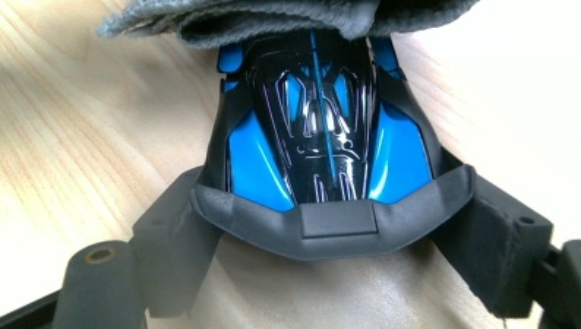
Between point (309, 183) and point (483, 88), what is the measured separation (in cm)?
10.6

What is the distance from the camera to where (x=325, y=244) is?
61 millimetres

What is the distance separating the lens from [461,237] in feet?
0.244

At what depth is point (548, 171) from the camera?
4.43 inches

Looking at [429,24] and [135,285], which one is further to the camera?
[429,24]

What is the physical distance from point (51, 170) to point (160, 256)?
86mm

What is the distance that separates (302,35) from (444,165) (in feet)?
0.167

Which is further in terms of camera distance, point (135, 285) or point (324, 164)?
point (324, 164)

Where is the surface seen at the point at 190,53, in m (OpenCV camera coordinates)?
(-0.046, -0.052, 0.149)

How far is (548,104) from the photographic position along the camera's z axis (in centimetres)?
12.8

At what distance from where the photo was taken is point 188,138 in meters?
0.125

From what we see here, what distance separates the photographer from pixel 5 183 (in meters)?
0.117

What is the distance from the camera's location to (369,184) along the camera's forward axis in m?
0.071

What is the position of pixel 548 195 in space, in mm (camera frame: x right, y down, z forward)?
(89, 11, 108)

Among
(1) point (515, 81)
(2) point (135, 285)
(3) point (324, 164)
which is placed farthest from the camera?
(1) point (515, 81)

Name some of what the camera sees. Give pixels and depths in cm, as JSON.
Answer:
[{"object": "cloth", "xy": [293, 13], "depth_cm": 9.3}]

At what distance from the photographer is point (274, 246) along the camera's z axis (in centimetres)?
6.2

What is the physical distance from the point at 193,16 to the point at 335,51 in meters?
0.046
